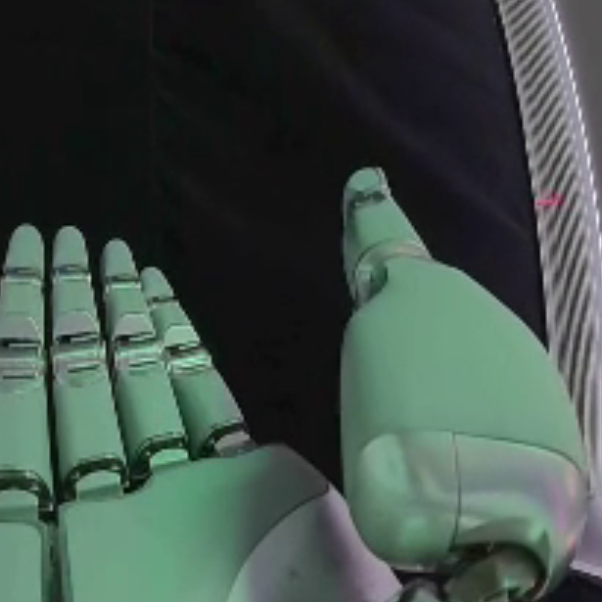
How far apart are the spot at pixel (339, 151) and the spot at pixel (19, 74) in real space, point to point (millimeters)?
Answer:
574 millimeters
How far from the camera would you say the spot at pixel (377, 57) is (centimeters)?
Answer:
85.0 centimeters
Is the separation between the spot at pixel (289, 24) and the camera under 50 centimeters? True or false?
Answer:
False
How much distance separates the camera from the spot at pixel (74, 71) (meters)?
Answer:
0.452 meters
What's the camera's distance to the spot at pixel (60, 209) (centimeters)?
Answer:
44.5 centimeters
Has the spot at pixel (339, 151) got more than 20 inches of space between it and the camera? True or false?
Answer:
True
